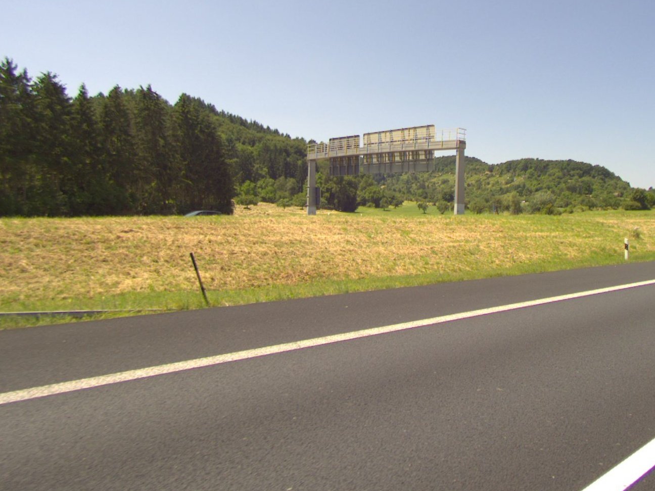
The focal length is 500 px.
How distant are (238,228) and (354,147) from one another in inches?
1410

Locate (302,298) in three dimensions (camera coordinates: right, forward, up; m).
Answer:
(-0.47, 9.77, -0.98)

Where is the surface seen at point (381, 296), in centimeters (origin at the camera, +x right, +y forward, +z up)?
(111, 1012, -98)

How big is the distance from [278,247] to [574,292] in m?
9.14

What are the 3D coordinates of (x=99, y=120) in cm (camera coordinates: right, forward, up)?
(-3060, 6894, 1626)

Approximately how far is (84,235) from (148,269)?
8.72 feet

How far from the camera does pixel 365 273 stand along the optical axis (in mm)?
15739

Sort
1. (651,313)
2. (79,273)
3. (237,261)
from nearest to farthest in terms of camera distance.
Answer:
(651,313)
(79,273)
(237,261)

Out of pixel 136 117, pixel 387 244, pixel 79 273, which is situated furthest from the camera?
pixel 136 117

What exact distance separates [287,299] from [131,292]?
3.76 meters

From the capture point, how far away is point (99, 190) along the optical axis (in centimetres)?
6660

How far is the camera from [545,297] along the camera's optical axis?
9.93m

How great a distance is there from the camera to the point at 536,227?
29.5 meters

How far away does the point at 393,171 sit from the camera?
4834 cm

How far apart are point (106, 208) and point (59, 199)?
6.56m

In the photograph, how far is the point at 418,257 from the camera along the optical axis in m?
18.6

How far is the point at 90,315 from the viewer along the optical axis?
8301 mm

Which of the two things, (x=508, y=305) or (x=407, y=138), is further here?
(x=407, y=138)

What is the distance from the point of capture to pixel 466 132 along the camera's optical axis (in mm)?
41437

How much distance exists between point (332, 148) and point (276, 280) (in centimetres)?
4018

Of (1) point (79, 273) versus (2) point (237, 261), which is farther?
(2) point (237, 261)

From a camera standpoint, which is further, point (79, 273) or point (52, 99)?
point (52, 99)

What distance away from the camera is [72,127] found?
6528cm
